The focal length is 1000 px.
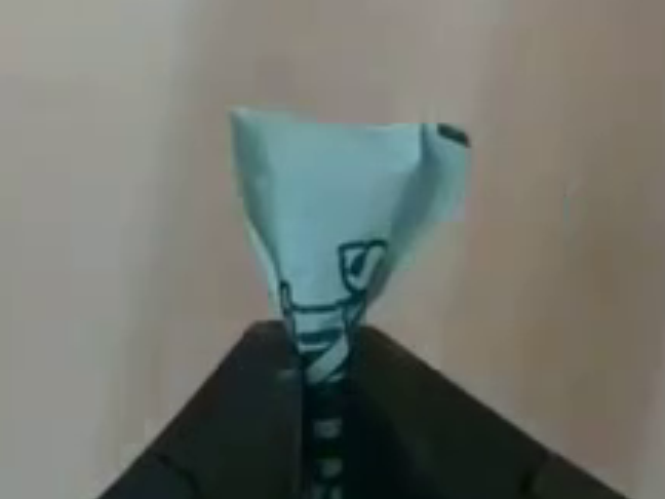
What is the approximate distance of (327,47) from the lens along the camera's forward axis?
139mm

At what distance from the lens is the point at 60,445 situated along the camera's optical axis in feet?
0.456

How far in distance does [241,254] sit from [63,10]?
0.136ft

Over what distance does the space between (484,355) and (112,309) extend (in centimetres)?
5.4

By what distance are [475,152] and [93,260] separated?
0.184 ft

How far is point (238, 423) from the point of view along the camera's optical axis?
8.1 centimetres

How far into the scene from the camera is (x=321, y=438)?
3.84 inches

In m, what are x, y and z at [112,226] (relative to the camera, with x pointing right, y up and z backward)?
(-0.031, 0.003, -0.136)

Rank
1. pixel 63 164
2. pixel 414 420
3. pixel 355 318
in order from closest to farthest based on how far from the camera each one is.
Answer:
pixel 414 420
pixel 355 318
pixel 63 164

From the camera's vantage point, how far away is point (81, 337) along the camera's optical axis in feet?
0.451

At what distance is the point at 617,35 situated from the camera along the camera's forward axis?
0.480 ft

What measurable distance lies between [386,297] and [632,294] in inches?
1.45

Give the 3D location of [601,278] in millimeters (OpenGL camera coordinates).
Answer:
(39, -4, -151)

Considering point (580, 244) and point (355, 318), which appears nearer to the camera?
point (355, 318)

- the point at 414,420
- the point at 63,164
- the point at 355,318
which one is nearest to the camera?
the point at 414,420

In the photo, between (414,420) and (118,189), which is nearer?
(414,420)

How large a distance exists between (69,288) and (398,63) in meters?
0.056

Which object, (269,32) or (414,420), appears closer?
(414,420)

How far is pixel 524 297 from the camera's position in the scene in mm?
149

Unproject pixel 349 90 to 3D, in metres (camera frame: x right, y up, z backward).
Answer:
(0.002, 0.022, -0.140)

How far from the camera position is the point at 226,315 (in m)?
0.141

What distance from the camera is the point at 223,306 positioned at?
0.462 ft
